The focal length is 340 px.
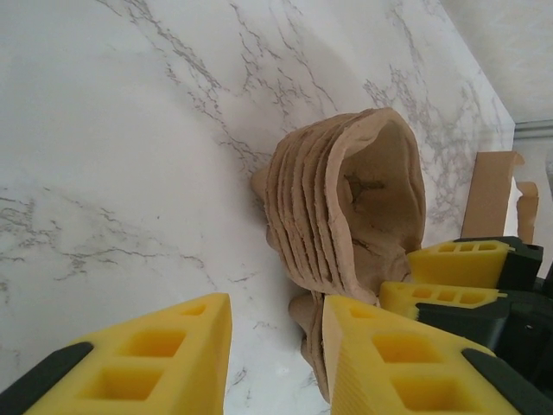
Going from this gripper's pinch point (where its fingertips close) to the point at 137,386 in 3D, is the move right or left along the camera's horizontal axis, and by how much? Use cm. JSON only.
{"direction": "left", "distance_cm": 2.5}

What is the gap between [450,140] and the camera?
47.4cm

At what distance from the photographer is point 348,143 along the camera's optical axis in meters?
0.170

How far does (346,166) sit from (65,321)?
0.600 ft

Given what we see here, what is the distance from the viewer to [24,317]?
151 millimetres

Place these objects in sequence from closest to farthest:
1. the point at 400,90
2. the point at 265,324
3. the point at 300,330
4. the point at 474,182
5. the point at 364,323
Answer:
1. the point at 364,323
2. the point at 265,324
3. the point at 300,330
4. the point at 400,90
5. the point at 474,182

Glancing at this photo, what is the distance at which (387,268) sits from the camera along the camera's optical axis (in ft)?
0.691

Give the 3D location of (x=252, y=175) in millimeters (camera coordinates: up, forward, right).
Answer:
(21, 234, -16)

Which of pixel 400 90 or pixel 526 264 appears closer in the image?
pixel 526 264

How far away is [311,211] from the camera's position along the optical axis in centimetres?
16.8

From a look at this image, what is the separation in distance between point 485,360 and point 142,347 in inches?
2.63

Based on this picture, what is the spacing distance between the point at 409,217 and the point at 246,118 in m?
0.131

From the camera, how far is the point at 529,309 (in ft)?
0.475

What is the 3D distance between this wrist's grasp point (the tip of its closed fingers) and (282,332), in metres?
0.186

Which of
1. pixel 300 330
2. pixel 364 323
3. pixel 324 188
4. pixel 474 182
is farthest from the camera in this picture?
pixel 474 182

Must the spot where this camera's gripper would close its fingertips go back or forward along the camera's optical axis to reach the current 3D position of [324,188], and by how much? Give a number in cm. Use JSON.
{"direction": "forward", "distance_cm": 6.7}

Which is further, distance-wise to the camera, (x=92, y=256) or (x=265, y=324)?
(x=265, y=324)

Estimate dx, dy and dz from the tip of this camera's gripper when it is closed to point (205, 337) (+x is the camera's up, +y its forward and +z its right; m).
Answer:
(0.003, -0.027, -0.015)

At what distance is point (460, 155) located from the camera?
0.504 metres

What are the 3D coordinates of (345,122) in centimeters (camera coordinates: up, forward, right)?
(4.4, 17.6, 3.6)

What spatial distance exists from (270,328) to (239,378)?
0.132 ft

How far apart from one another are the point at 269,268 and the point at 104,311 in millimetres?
115

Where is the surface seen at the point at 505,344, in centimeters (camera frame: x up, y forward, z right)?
(-6.3, 15.2, 10.4)

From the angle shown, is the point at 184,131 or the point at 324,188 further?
the point at 184,131

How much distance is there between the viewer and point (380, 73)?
338 mm

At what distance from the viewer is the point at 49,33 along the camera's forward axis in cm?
15.0

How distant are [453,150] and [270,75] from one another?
0.354m
